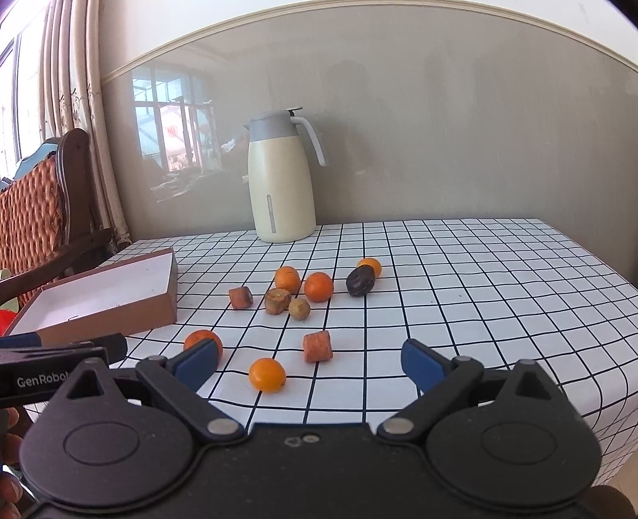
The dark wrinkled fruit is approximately four centimetres in width.
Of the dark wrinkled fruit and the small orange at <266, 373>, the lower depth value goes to the small orange.
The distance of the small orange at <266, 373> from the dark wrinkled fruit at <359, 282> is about eighteen centimetres.
